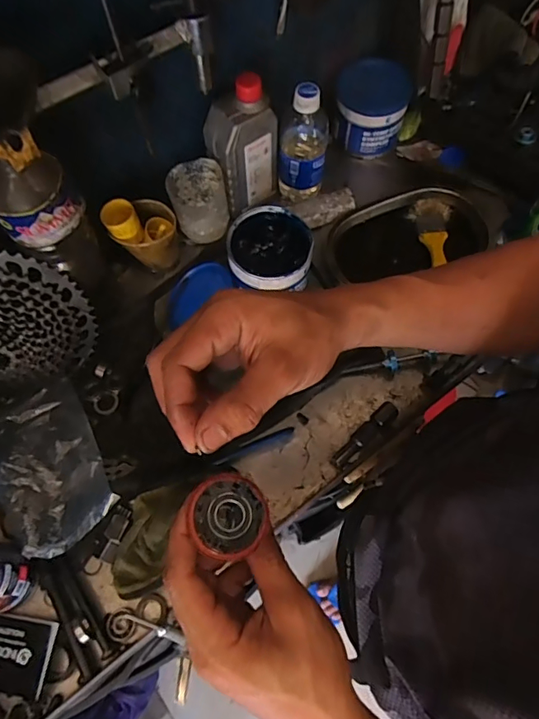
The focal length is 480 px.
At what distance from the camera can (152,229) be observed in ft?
2.03

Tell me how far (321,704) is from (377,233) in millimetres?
550

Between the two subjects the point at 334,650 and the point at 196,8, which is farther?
the point at 196,8

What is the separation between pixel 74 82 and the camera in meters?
0.44

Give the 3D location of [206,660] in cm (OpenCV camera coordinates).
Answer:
(-3.3, 15.5, 24.6)

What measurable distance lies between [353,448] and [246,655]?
0.30 m

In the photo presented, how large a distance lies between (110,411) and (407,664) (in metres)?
0.40

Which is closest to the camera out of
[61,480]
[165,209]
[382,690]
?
[382,690]

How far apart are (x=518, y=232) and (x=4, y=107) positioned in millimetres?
605

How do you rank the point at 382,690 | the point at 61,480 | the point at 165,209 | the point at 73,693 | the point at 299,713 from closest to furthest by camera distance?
the point at 299,713, the point at 382,690, the point at 73,693, the point at 61,480, the point at 165,209

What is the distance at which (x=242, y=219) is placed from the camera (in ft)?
1.88

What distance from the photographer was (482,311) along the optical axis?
354 mm

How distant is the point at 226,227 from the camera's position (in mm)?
658

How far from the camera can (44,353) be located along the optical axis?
0.53 m

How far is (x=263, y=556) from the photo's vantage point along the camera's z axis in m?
0.28

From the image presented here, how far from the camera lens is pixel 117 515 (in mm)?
503

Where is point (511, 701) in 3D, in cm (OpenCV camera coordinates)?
(12.6, 17.8, 24.8)

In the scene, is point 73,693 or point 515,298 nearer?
point 515,298

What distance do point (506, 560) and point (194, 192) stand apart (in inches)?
21.81

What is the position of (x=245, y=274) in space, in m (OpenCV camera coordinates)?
(-0.028, -0.099, 0.551)

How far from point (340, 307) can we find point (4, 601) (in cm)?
42.8

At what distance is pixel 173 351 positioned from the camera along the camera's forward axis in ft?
0.88

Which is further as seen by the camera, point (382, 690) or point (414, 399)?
point (414, 399)
